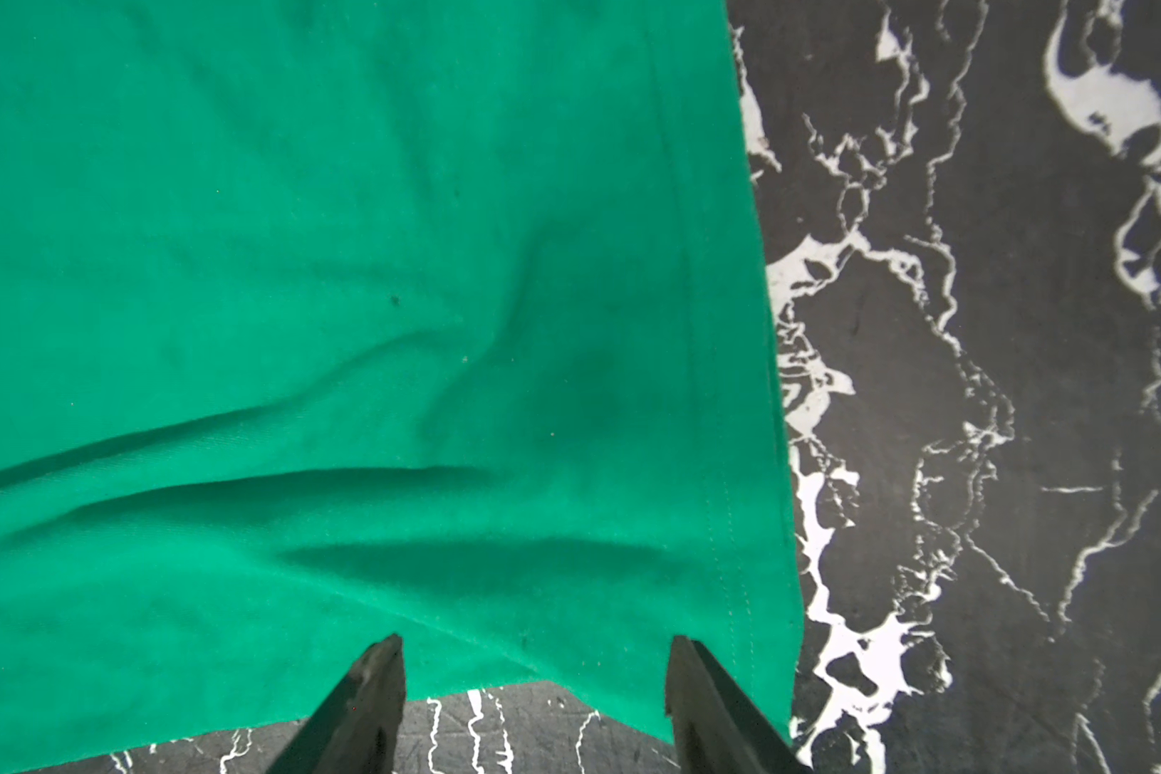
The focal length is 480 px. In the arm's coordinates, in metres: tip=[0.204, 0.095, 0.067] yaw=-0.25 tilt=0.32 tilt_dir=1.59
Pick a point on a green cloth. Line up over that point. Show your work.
Green cloth: at (326, 338)
Where the gripper would land: (555, 537)
Gap right in the image ≈ -0.069 m
Gap up in the image ≈ 0.058 m
Image right, in the arm's axes = (cos(yaw), sin(yaw)) = (cos(-0.25), sin(-0.25)) = (0.969, -0.247)
Image up, in the arm's axes = (-sin(yaw), cos(yaw)) = (0.247, 0.969)
Move = gap right × image right + gap up × image up = -0.069 × (0.969, -0.247) + 0.058 × (0.247, 0.969) = (-0.053, 0.073) m
Goal = tip + move = (0.204, 0.095) + (-0.053, 0.073) = (0.151, 0.168) m
Distance to move = √((-0.053)² + 0.073²) = 0.090 m
Lined up before the move (within 0.02 m)? 0.090 ≥ 0.02, so no
